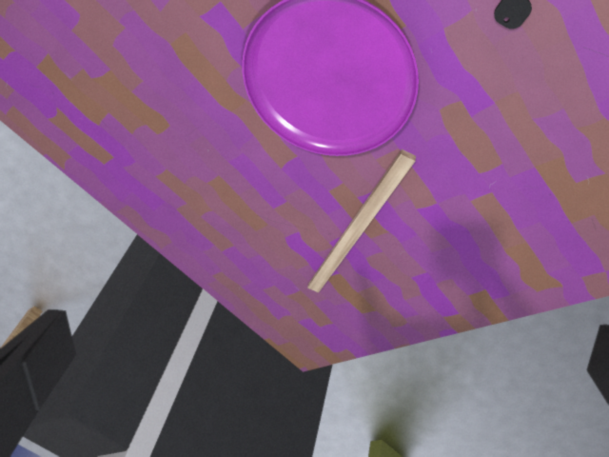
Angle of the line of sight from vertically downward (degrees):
46
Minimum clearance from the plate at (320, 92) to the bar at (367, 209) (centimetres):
2.1
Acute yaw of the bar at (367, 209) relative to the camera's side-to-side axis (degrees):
68
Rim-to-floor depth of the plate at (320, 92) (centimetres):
1.0
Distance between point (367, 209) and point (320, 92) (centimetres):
13.5
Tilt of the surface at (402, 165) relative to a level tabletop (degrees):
1
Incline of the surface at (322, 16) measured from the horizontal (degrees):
0
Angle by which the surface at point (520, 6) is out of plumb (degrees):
90
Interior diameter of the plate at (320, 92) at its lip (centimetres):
14.6
